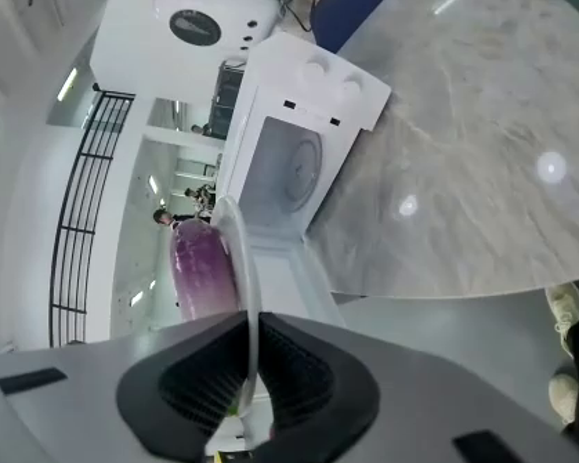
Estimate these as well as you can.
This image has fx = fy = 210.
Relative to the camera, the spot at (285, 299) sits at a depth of 42 cm.
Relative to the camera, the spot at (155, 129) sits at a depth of 329 cm.
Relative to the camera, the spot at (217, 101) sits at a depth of 292 cm.
